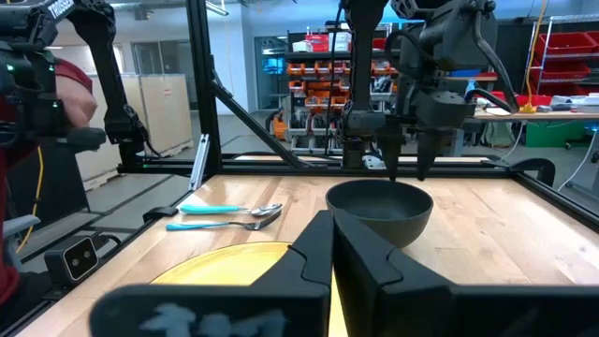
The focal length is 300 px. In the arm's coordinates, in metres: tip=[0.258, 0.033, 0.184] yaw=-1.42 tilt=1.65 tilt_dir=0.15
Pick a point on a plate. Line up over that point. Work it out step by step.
Plate: pixel (231, 266)
Where the gripper would land: below the image
Gap right in the image ≈ -0.107 m
Gap up in the image ≈ 0.240 m
Image right, in the arm's axes = (cos(yaw), sin(yaw)) = (cos(-1.42), sin(-1.42)) = (0.150, -0.989)
Image up, in the arm's axes = (-sin(yaw), cos(yaw)) = (0.989, 0.150)
Move = gap right × image right + gap up × image up = -0.107 × (0.150, -0.989) + 0.240 × (0.989, 0.150) = (0.221, 0.142) m
New position = tip + move = (0.258, 0.033) + (0.221, 0.142) = (0.479, 0.175) m
Distance to move = √(0.221² + 0.142²) = 0.263 m
Lined up before moving (within 0.02 m)? 0.263 ≥ 0.02, so no
